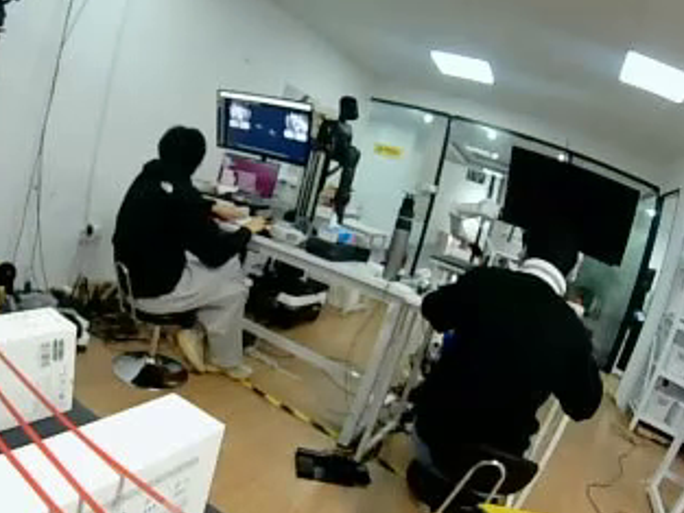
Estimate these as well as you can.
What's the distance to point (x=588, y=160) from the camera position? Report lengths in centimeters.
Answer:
522.6 cm
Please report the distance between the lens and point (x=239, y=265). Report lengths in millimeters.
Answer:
2059 mm
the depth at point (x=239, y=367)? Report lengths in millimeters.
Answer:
2242 mm
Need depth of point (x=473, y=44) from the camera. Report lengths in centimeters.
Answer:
374.5 cm
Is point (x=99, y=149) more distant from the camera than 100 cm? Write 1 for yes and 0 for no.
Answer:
1
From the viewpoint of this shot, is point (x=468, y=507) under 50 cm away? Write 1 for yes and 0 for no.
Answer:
0
